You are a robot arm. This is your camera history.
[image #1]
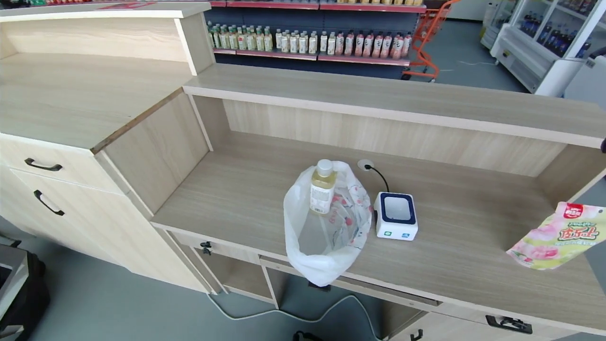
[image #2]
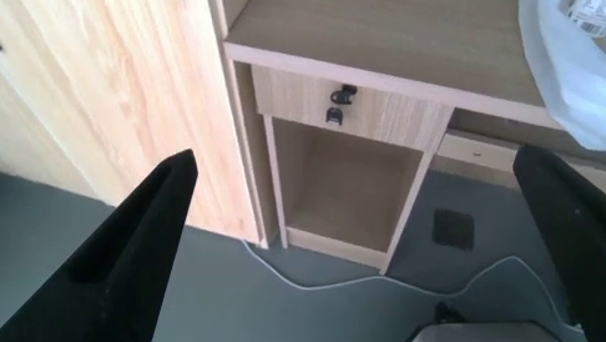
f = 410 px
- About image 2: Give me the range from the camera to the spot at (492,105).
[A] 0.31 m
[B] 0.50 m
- B
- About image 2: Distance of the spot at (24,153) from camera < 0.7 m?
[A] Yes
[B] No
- B
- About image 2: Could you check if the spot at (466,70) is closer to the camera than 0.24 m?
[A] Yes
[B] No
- B
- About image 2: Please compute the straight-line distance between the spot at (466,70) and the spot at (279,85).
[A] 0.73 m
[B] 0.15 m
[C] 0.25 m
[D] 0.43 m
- C
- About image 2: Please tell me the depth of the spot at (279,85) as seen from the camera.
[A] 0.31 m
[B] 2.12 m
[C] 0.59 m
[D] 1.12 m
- C
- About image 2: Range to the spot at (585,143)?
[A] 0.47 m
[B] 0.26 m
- A
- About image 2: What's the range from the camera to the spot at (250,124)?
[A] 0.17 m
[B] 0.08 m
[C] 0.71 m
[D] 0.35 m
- C
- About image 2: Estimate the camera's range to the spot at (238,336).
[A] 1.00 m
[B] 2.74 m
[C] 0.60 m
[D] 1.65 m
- A
